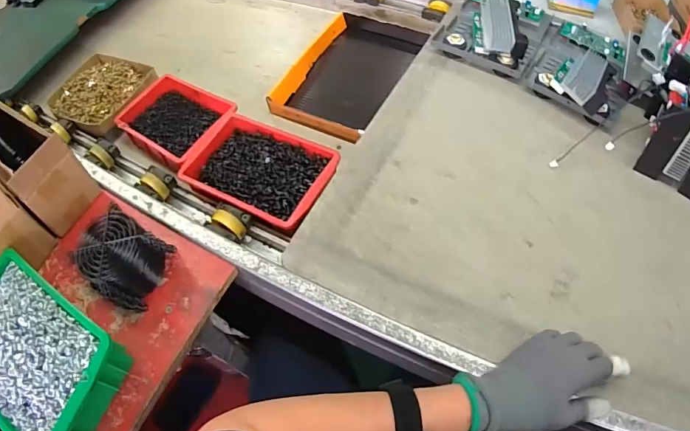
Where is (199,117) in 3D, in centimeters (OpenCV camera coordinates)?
(-23.7, -15.8, 70.1)

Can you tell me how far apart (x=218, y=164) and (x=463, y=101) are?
35.5cm

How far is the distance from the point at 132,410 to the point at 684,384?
611 millimetres

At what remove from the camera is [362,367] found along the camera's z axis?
2.293ft

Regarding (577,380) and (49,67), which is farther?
(49,67)

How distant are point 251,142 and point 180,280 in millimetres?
225

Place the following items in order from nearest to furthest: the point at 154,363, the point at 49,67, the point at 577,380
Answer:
the point at 577,380 → the point at 154,363 → the point at 49,67

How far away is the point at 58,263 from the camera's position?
0.536m

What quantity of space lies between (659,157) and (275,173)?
1.694 ft

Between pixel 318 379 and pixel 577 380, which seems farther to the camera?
pixel 318 379

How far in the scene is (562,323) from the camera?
43.7 cm

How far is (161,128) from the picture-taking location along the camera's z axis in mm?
697

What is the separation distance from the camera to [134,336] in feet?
1.564

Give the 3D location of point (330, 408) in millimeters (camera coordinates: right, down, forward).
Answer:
(-12, 154, 340)

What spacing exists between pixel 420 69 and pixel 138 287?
19.69 inches

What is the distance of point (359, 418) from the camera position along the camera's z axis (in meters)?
0.333

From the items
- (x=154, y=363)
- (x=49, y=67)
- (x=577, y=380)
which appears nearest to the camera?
(x=577, y=380)

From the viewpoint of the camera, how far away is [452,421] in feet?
1.064

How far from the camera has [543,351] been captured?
14.65 inches

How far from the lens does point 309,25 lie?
0.872 meters

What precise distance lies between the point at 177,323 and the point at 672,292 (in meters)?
0.579

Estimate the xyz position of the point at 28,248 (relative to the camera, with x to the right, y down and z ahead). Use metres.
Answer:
(-0.430, 0.048, 0.505)
